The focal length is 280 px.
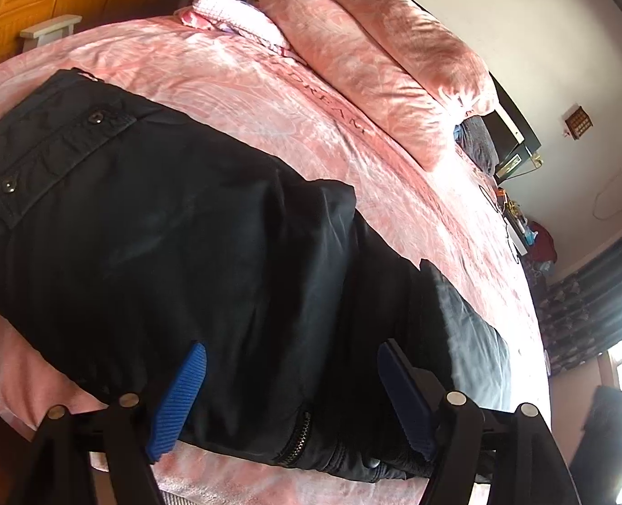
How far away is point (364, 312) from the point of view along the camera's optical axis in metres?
0.221

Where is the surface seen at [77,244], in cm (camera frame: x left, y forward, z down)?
(12.4, 11.1, -0.6)

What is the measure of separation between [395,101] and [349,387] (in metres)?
0.642

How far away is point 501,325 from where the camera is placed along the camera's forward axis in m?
0.518

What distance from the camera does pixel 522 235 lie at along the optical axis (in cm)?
171.5

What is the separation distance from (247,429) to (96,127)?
219mm

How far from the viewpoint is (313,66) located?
1.946ft

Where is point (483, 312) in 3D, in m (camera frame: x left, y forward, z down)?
(-0.348, 0.473, 0.114)

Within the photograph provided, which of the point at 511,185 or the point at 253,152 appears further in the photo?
the point at 511,185

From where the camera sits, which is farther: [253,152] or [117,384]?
[253,152]

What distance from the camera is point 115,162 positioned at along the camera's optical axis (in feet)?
0.458

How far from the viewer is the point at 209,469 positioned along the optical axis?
12.4 centimetres

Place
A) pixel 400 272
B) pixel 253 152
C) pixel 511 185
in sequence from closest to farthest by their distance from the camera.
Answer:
pixel 253 152, pixel 400 272, pixel 511 185

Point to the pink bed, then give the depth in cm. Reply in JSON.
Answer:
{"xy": [210, 78], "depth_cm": 34.0}

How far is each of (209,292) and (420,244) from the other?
35.7cm

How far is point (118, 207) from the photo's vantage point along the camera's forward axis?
132 millimetres

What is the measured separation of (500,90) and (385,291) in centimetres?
206.4

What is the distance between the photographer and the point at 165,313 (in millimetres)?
127
